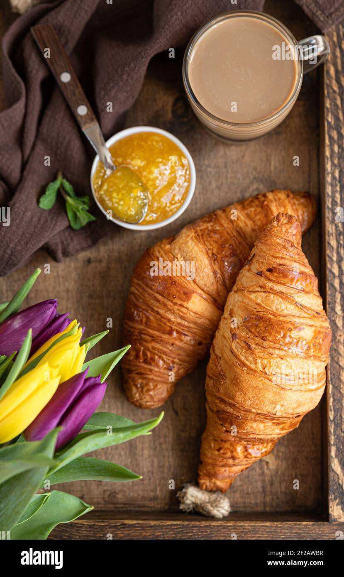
the baked croissant at column 263, row 356 z-depth: 455mm
the glass mug at column 302, row 66 est. width: 73mm
the wooden spoon handle at column 63, row 74 grasp width: 12mm
object length the baked croissant at column 263, row 356: 165mm
the wooden spoon handle at column 63, row 74 maximum length: 72mm
